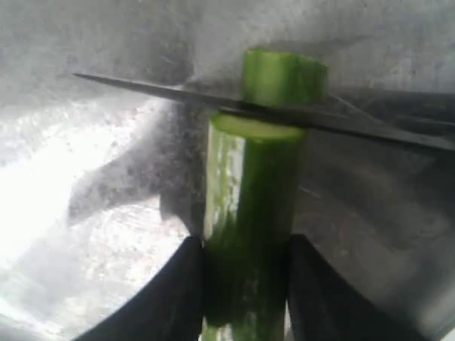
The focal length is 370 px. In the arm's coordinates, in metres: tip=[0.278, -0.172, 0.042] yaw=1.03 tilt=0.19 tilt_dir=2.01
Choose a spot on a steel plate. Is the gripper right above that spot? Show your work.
Steel plate: pixel (91, 188)
Where the gripper would land: (245, 262)
Gap right in the picture ≈ -0.052 m
Gap up in the picture ≈ 0.020 m
Picture right, in the arm's axes = (cos(yaw), sin(yaw)) = (cos(1.03), sin(1.03)) = (0.515, 0.857)
Picture up, in the arm's axes = (-sin(yaw), cos(yaw)) = (-0.857, 0.515)
Move = gap right × picture right + gap up × picture up = -0.052 × (0.515, 0.857) + 0.020 × (-0.857, 0.515) = (-0.044, -0.034) m
Target = tip + move = (0.278, -0.172) + (-0.044, -0.034) = (0.234, -0.206) m
Length of the move = √((-0.044)² + (-0.034)²) = 0.056 m
Lined up (within 0.02 m)? 0.056 ≥ 0.02, so no
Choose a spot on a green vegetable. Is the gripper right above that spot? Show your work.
Green vegetable: pixel (252, 203)
Where the gripper would land: (245, 262)
Gap right in the picture ≈ -0.001 m
Gap up in the picture ≈ 0.026 m
Picture right, in the arm's axes = (cos(yaw), sin(yaw)) = (cos(1.03), sin(1.03)) = (0.515, 0.857)
Picture up, in the arm's axes = (-sin(yaw), cos(yaw)) = (-0.857, 0.515)
Move = gap right × picture right + gap up × picture up = -0.001 × (0.515, 0.857) + 0.026 × (-0.857, 0.515) = (-0.023, 0.013) m
Target = tip + move = (0.278, -0.172) + (-0.023, 0.013) = (0.255, -0.159) m
Length of the move = √((-0.023)² + 0.013²) = 0.026 m
Lined up (within 0.02 m)? 0.026 ≥ 0.02, so no
